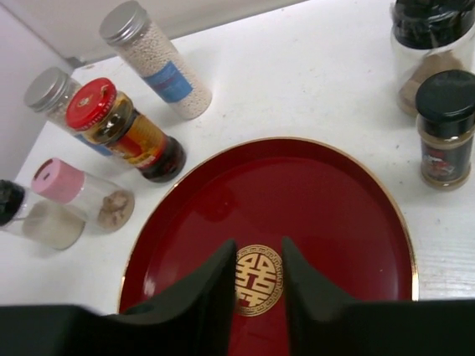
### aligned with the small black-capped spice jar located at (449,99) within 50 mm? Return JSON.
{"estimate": false}

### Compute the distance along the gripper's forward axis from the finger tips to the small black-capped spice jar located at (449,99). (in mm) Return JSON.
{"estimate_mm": 101}

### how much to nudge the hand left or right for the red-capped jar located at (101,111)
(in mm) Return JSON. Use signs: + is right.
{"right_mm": -164}

